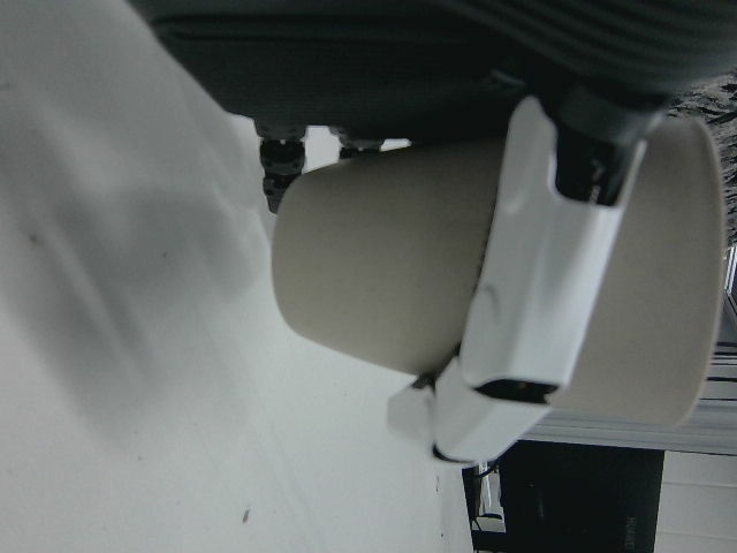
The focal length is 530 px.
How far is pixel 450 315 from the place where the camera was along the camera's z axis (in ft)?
0.35

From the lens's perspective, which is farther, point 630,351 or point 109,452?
point 109,452

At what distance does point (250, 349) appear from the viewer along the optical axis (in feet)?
0.84

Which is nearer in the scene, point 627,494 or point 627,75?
point 627,75

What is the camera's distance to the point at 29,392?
0.482ft

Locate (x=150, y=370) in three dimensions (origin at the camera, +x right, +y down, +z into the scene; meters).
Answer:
(-0.079, 0.035, 0.191)

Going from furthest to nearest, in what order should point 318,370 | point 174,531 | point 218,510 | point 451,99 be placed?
1. point 318,370
2. point 218,510
3. point 174,531
4. point 451,99

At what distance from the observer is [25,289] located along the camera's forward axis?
147 millimetres

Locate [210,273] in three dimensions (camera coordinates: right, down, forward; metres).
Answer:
(-0.068, 0.000, 0.227)

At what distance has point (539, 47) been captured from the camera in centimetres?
6.4

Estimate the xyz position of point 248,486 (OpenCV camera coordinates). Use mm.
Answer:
(-57, 100, 250)

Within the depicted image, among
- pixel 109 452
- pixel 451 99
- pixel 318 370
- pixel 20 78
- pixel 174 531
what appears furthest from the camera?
pixel 318 370

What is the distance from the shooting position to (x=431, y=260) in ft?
0.35

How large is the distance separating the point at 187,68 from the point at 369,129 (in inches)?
1.41

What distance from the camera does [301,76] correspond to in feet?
0.28

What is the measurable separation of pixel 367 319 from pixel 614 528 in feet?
4.12

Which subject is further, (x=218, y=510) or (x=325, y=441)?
(x=325, y=441)

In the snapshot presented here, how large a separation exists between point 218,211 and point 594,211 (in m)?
0.19

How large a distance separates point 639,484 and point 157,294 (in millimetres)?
1133

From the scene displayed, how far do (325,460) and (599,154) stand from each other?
0.30 meters

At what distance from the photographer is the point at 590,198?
74mm

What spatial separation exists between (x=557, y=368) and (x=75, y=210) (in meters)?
0.15

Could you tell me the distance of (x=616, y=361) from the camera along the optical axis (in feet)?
0.32
